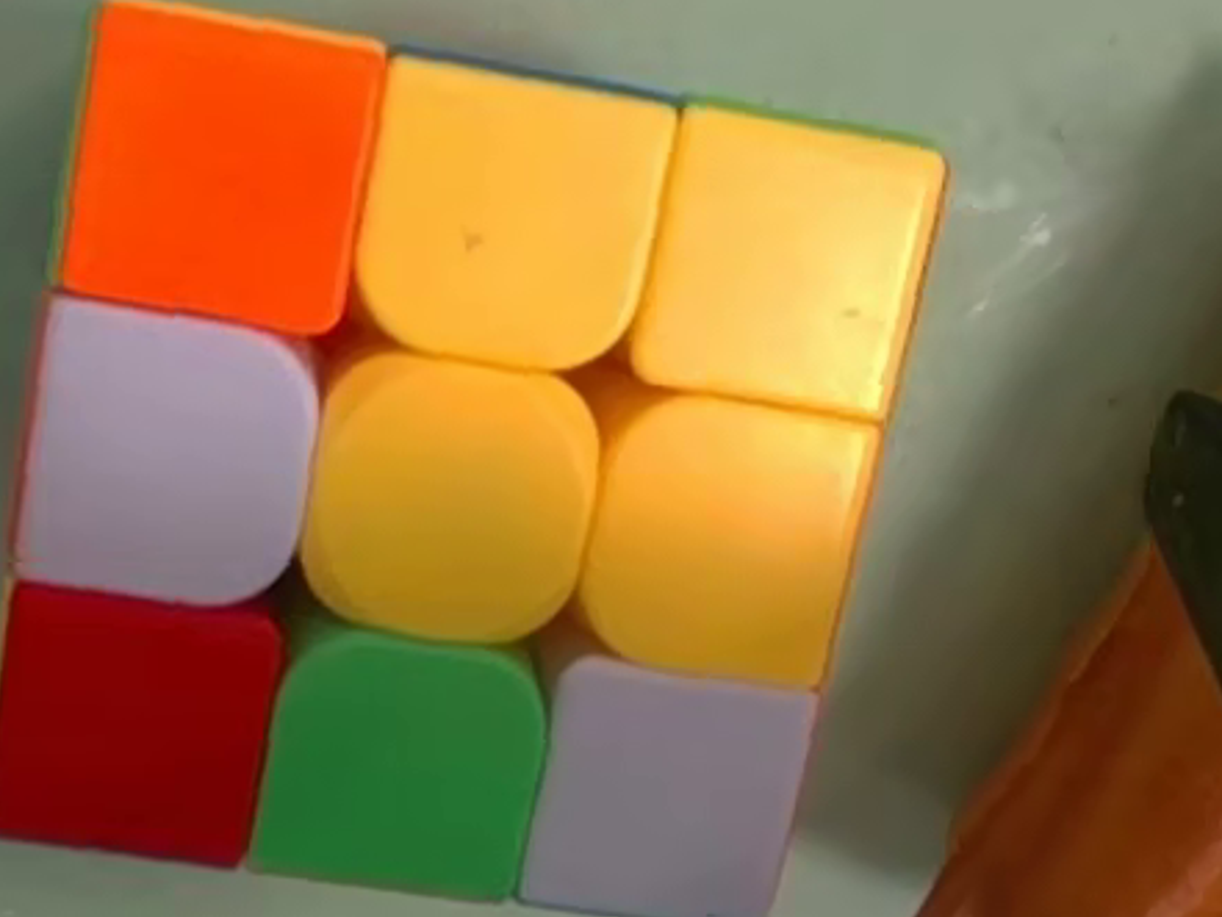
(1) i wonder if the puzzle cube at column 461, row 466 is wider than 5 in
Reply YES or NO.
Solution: NO
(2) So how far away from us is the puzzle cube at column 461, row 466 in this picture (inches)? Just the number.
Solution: 4.6
